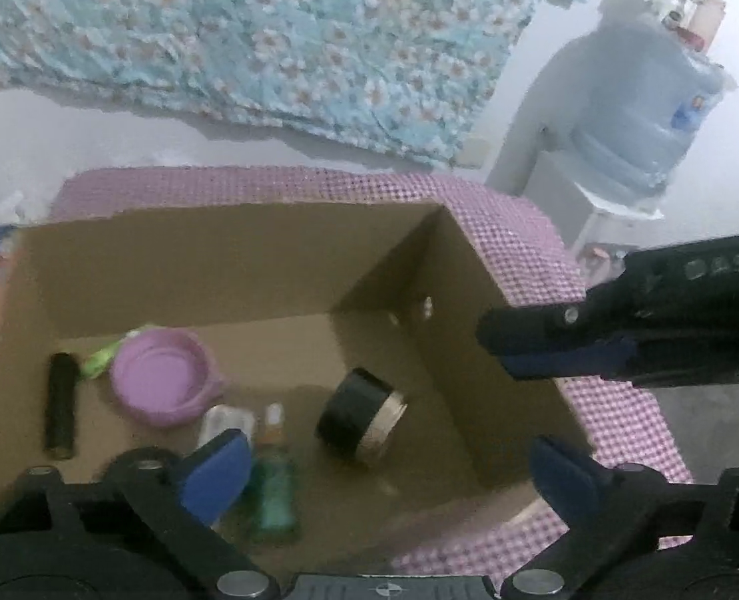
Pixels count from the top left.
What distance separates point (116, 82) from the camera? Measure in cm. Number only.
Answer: 79
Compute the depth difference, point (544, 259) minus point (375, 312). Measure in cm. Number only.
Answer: 11
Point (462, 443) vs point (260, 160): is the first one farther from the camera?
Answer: No.
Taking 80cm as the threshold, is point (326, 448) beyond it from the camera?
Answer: No.
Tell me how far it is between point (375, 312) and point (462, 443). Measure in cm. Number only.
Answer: 14
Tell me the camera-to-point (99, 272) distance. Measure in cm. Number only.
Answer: 31
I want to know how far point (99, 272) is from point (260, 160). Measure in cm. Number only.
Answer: 77
